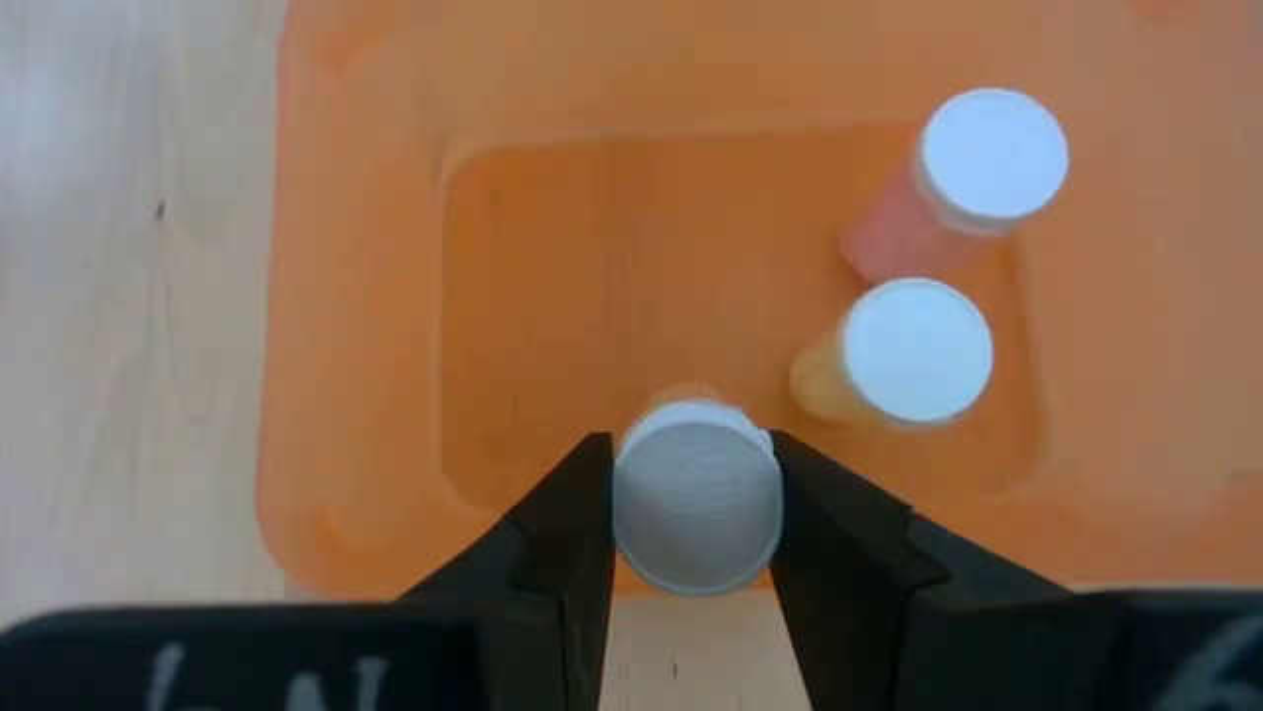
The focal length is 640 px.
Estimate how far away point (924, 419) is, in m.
0.107
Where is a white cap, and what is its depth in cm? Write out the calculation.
Pixel: (914, 334)
Edge pixels: (863, 296), (971, 404)
Apparent size = sqrt((971 - 863)^2 + (404 - 296)^2) = 153 px
Actual size ≈ 2.5 cm
Depth = focal length * actual size / apparent size = 640 * 2.5 / 153 = 10.5 cm
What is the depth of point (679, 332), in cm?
17.9
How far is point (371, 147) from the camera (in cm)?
19.3
